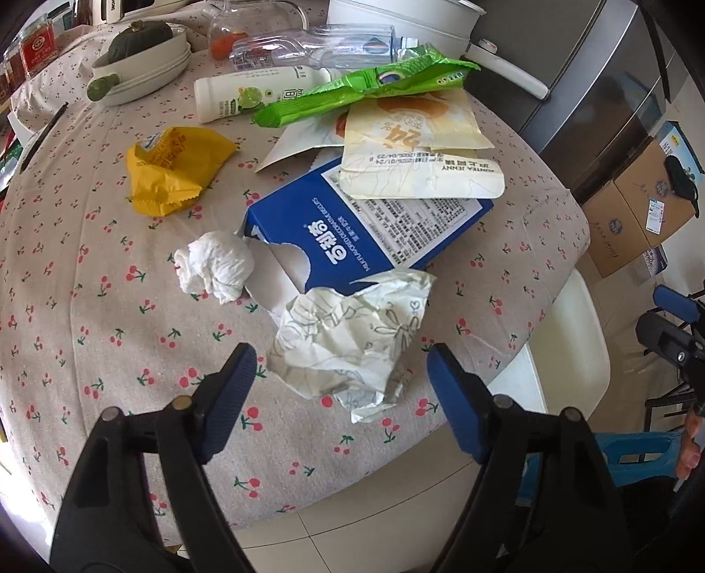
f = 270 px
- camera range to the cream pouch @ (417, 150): 14 centimeters.
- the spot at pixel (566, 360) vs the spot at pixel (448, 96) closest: The spot at pixel (448, 96).
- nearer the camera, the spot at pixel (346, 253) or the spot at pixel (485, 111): The spot at pixel (346, 253).
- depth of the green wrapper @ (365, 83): 13 centimeters.
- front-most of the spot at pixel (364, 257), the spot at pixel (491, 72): The spot at pixel (364, 257).
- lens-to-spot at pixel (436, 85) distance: 12 centimeters.
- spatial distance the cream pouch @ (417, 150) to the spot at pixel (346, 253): 7 centimeters.
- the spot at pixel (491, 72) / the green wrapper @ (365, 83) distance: 59 centimeters.
